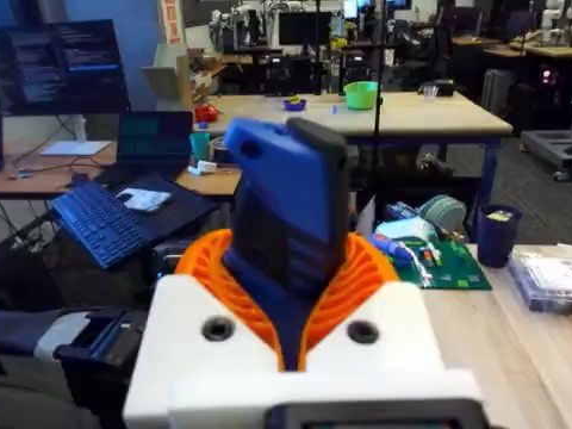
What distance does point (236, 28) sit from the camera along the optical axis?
4.399 meters

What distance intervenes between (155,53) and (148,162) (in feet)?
3.570

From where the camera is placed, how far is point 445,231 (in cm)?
106.2

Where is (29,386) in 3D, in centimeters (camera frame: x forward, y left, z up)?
(37.6, 22.4, -15.0)

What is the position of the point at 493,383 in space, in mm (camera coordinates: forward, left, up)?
(555, -261, -212)

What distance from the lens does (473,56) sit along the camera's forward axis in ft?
14.570

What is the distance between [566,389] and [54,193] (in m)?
1.508

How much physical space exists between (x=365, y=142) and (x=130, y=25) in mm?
1461

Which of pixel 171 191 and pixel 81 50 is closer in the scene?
pixel 171 191

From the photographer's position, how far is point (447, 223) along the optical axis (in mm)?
1086

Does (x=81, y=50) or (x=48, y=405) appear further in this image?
(x=81, y=50)

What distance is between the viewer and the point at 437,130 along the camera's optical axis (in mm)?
1968

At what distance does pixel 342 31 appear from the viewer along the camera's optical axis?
4416mm

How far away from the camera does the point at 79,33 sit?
1.691 m

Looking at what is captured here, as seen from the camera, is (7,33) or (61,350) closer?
(61,350)

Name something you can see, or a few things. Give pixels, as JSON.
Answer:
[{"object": "screwdriver", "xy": [290, 221]}]

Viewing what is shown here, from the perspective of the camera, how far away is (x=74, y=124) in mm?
2080

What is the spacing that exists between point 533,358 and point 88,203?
985 millimetres
